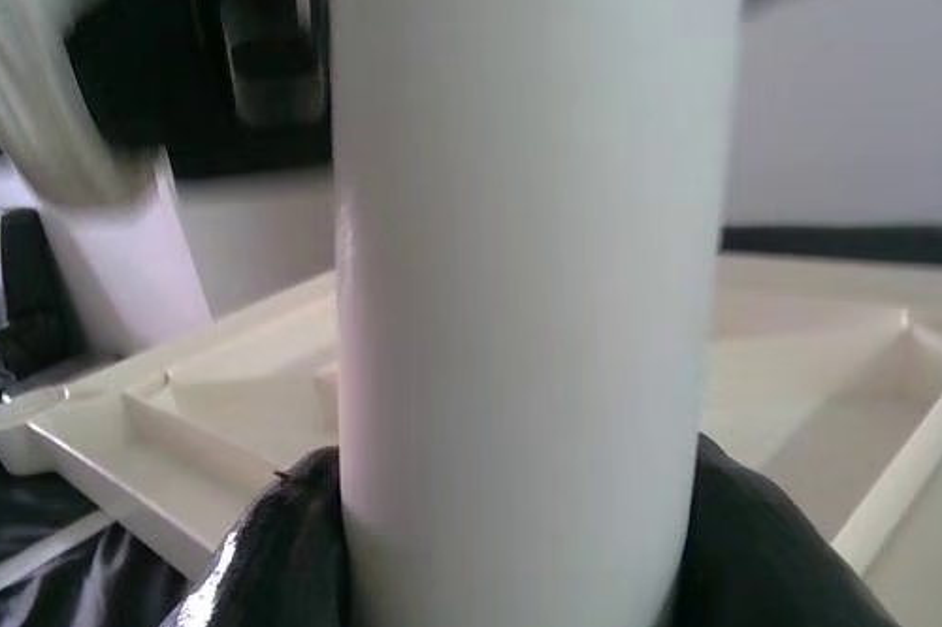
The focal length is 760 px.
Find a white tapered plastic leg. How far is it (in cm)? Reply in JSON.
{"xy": [534, 108], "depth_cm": 6.0}
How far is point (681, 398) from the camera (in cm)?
6.3
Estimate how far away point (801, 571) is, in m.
0.06
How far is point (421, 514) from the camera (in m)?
0.07
